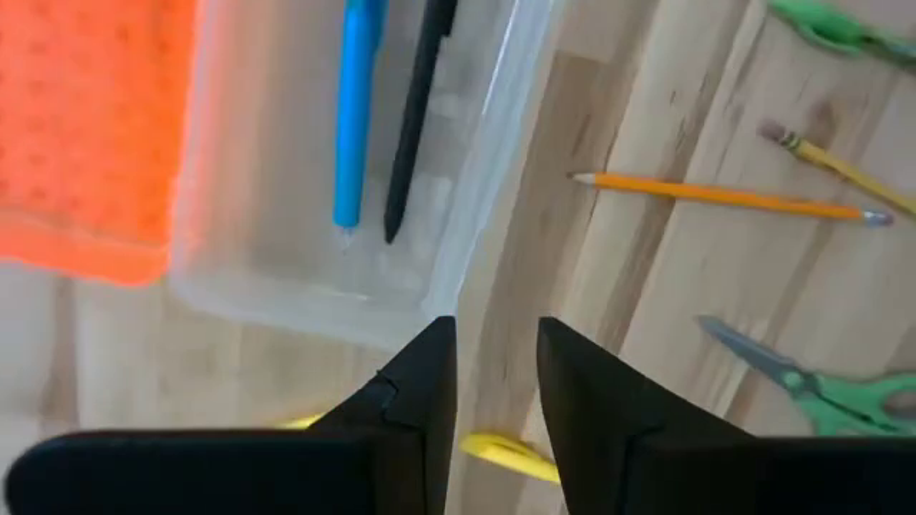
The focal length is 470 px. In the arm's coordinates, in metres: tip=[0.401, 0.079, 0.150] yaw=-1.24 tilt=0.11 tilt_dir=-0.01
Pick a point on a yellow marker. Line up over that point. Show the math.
Yellow marker: at (497, 449)
Going straight down, the gripper lands at: (471, 230)
Offset right in the picture ≈ 0.017 m
Offset up in the picture ≈ -0.141 m
Picture right, in the arm's axes = (cos(yaw), sin(yaw)) = (cos(-1.24), sin(-1.24)) = (0.325, -0.946)
Picture up, in the arm's axes = (-sin(yaw), cos(yaw)) = (0.946, 0.325)
Move = offset right × picture right + offset up × picture up = 0.017 × (0.325, -0.946) + (-0.141) × (0.946, 0.325) = (-0.128, -0.062) m
Goal = tip + move = (0.401, 0.079) + (-0.128, -0.062) = (0.273, 0.017) m
Distance to move = √((-0.128)² + (-0.062)²) = 0.142 m
Lined up to begin with (within 0.02 m)? 0.142 ≥ 0.02, so no
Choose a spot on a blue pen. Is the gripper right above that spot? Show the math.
Blue pen: at (364, 22)
Going straight down, the gripper lands at: (471, 230)
Offset right in the picture ≈ -0.048 m
Offset up in the picture ≈ 0.097 m
Picture right, in the arm's axes = (cos(yaw), sin(yaw)) = (cos(-1.24), sin(-1.24)) = (0.325, -0.946)
Picture up, in the arm's axes = (-sin(yaw), cos(yaw)) = (0.946, 0.325)
Move = offset right × picture right + offset up × picture up = -0.048 × (0.325, -0.946) + 0.097 × (0.946, 0.325) = (0.076, 0.077) m
Goal = tip + move = (0.401, 0.079) + (0.076, 0.077) = (0.477, 0.156) m
Distance to move = √(0.076² + 0.077²) = 0.108 m
Lined up (within 0.02 m)? 0.108 ≥ 0.02, so no
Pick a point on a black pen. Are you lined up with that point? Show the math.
Black pen: at (395, 202)
Going straight down, the gripper lands at: (471, 230)
Offset right in the picture ≈ -0.039 m
Offset up in the picture ≈ 0.016 m
Picture right, in the arm's axes = (cos(yaw), sin(yaw)) = (cos(-1.24), sin(-1.24)) = (0.325, -0.946)
Picture up, in the arm's axes = (-sin(yaw), cos(yaw)) = (0.946, 0.325)
Move = offset right × picture right + offset up × picture up = -0.039 × (0.325, -0.946) + 0.016 × (0.946, 0.325) = (0.002, 0.042) m
Goal = tip + move = (0.401, 0.079) + (0.002, 0.042) = (0.403, 0.121) m
Distance to move = √(0.002² + 0.042²) = 0.042 m
Lined up (within 0.02 m)? 0.042 ≥ 0.02, so no
